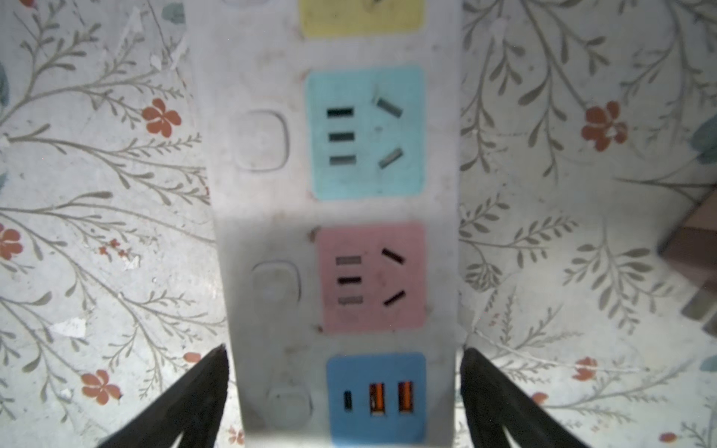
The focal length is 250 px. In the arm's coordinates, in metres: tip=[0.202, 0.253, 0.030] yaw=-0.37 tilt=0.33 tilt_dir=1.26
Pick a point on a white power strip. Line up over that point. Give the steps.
White power strip: pixel (329, 112)
Going straight down, the gripper lands at: (342, 361)
Gap right in the picture ≈ -0.002 m
Gap up in the picture ≈ 0.081 m
Picture right, in the arm's axes = (cos(yaw), sin(yaw)) = (cos(-0.37), sin(-0.37)) = (0.932, -0.362)
Picture up, in the arm's axes = (-sin(yaw), cos(yaw)) = (0.362, 0.932)
Move = gap right * picture right + gap up * picture up = -0.002 * (0.932, -0.362) + 0.081 * (0.362, 0.932) = (0.027, 0.076) m
Target = tip + move = (0.202, 0.253) + (0.027, 0.076) = (0.229, 0.329) m
Distance to move = sqrt(0.027^2 + 0.076^2) = 0.081 m
Already lined up (within 0.02 m)? 0.081 >= 0.02, so no
